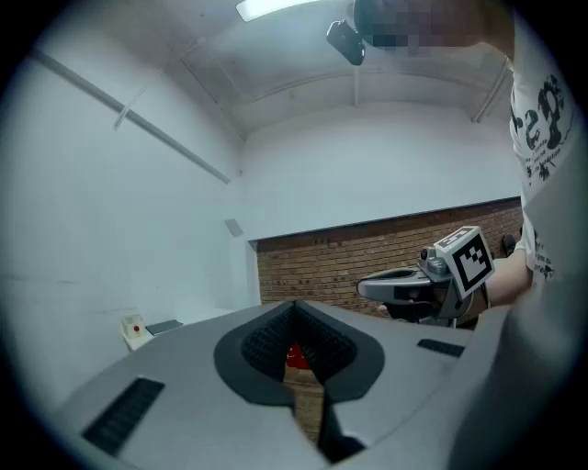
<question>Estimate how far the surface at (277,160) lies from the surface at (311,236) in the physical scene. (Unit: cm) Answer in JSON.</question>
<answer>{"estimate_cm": 123.0}</answer>
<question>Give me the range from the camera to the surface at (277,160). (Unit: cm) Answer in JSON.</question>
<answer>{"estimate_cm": 190.4}</answer>
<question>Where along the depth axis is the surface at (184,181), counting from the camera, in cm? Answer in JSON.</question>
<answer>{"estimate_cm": 109.1}</answer>
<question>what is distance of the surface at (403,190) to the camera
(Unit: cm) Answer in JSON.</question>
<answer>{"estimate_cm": 133.6}</answer>
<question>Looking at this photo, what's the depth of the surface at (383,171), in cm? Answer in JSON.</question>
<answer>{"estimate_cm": 143.7}</answer>
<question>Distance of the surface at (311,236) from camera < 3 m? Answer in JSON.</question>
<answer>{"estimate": true}</answer>
